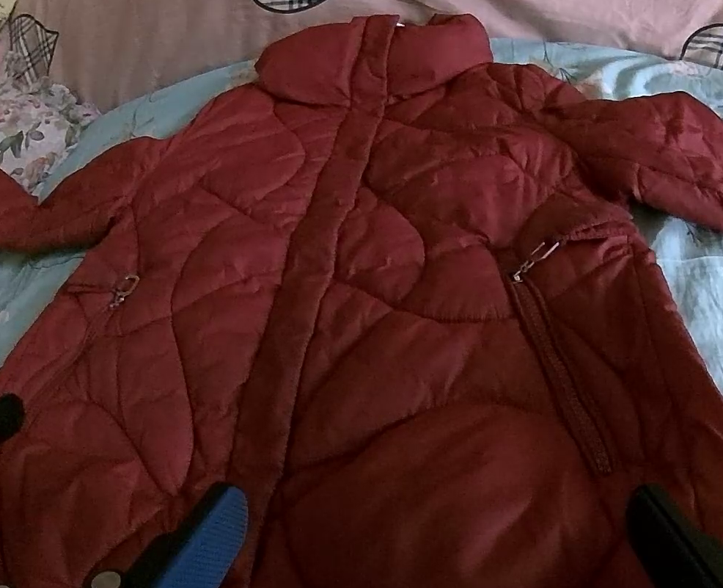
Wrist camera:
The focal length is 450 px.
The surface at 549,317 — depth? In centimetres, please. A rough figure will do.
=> It's 20 cm away.
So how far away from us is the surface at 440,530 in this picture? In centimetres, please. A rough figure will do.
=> It's about 14 cm away.
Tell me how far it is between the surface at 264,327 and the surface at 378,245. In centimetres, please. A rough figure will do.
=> Just about 9 cm.
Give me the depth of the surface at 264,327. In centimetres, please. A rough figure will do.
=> Close to 27 cm.
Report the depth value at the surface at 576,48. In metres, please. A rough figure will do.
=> Maybe 0.46 m.
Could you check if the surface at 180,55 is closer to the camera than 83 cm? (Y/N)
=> Y.
